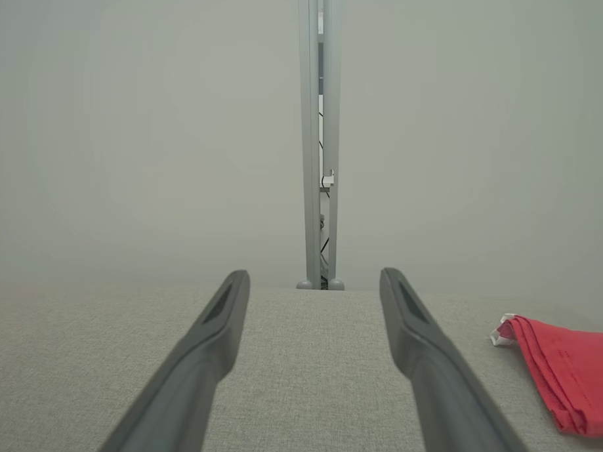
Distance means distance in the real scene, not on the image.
Distance (the spot at pixel (131, 259), the spot at pixel (585, 150)):
1.017 m
measured distance the spot at pixel (116, 189) to the spot at pixel (165, 163):
0.137 m
estimated depth of the spot at pixel (22, 149):
0.738 m
lens-to-spot at pixel (131, 259) distance:
0.796 m
